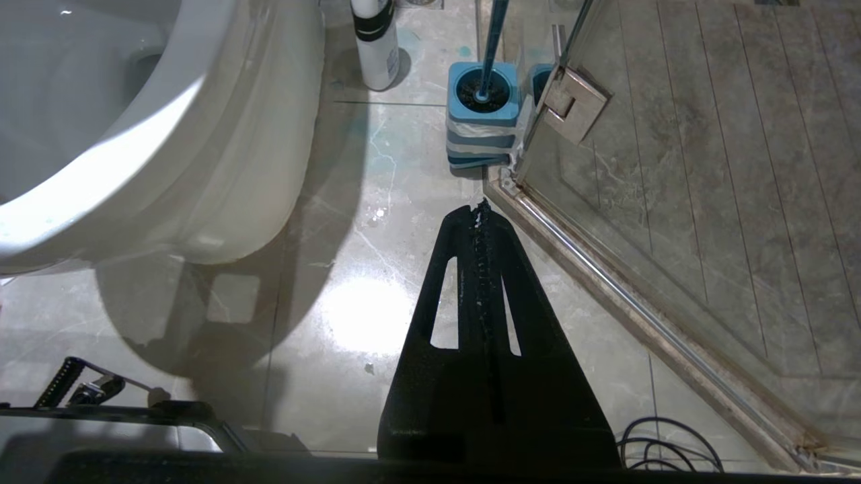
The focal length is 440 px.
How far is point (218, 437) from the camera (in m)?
0.39
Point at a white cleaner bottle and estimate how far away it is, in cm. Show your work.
Pixel: (375, 44)
Opposite edges: (357, 46), (397, 42)
Size in the image = √((397 - 357)² + (46 - 42)²) = 40 px
Physical size ≈ 6.9 cm
Depth = focal length × physical size / size in the image = 440 × 6.9 / 40 = 75.9 cm
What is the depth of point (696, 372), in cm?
60.9
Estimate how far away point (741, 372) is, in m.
0.59
